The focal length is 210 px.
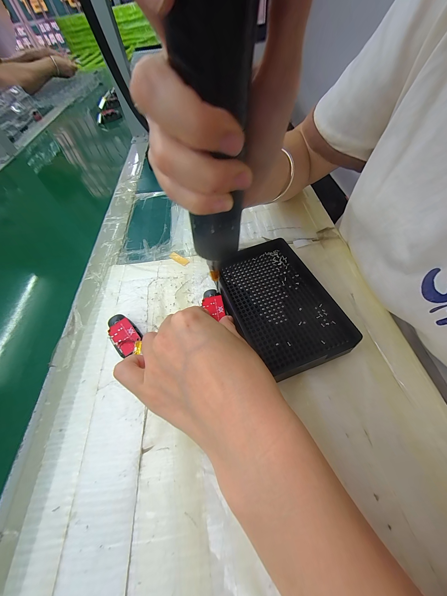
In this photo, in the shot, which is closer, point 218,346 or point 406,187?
point 218,346

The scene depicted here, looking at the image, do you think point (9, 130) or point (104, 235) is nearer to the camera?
point (104, 235)

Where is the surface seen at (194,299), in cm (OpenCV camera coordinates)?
(-3.3, 0.2, 24.5)

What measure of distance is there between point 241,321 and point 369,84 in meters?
0.235

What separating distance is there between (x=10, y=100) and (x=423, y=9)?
1.053 meters

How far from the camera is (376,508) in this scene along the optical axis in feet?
0.461

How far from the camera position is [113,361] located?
0.689ft

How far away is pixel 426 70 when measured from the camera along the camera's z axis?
0.485ft

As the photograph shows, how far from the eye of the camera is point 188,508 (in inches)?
5.68

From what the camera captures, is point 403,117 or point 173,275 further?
point 173,275

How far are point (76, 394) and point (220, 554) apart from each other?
0.524 ft

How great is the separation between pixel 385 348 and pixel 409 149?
0.167 meters

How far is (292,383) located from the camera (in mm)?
187

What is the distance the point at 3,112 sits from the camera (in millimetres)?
642

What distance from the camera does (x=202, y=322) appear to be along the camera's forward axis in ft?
0.436

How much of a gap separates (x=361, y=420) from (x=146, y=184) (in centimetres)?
46.8

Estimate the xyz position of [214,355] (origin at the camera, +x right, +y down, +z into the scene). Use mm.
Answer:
(-5, 32, 119)

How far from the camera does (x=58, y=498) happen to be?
0.151 metres

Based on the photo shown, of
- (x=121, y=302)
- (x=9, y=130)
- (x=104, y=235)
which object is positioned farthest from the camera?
(x=9, y=130)

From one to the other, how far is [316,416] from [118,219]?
371 millimetres

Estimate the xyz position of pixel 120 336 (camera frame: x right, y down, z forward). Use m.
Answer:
(-0.098, 0.036, 0.202)

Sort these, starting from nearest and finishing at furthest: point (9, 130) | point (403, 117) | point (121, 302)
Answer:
point (403, 117) < point (121, 302) < point (9, 130)

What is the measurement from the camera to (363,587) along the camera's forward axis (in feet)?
0.241
